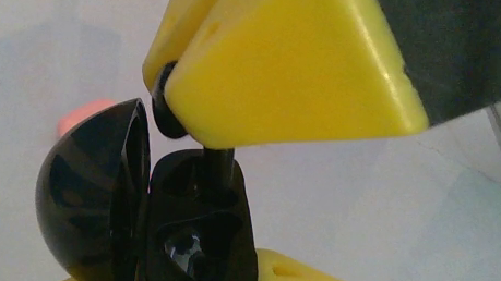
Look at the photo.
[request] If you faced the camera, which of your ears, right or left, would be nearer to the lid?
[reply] right
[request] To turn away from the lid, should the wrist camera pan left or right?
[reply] right
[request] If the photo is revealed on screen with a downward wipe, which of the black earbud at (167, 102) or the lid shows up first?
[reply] the black earbud
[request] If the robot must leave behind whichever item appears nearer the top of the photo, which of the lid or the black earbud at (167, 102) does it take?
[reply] the lid
